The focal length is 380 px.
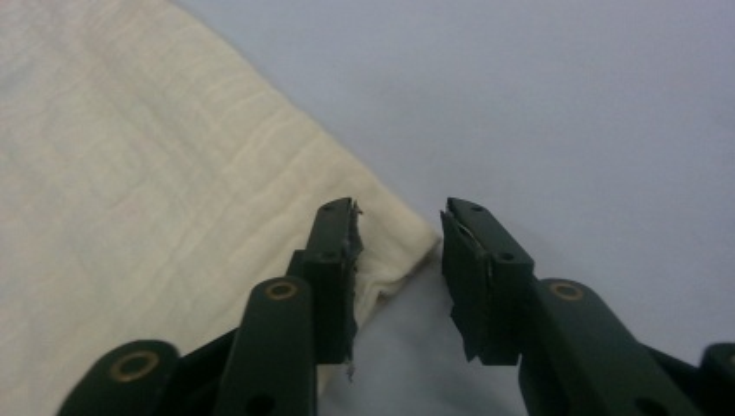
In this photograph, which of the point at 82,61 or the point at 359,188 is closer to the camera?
the point at 359,188

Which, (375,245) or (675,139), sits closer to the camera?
(375,245)

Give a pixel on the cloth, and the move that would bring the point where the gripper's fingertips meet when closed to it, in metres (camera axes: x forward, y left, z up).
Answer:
[130, 174], offset (0.012, 0.087, 0.018)

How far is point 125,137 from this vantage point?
135 mm

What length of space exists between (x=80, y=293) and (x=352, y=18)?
143 millimetres

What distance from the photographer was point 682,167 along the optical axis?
0.421 ft

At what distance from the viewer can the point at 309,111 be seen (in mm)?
144

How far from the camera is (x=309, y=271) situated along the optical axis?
7.2cm

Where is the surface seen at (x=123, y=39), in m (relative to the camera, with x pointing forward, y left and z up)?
(0.168, 0.109, 0.076)

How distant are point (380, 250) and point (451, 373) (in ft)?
0.130

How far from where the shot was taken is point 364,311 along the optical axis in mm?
104

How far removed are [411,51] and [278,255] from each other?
0.340 feet

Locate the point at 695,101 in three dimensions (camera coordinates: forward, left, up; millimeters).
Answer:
(140, -123, 40)

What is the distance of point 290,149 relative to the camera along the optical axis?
4.81 inches

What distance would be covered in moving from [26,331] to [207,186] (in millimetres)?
57

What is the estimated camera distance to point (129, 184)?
122 millimetres

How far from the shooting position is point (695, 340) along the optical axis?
0.105 meters
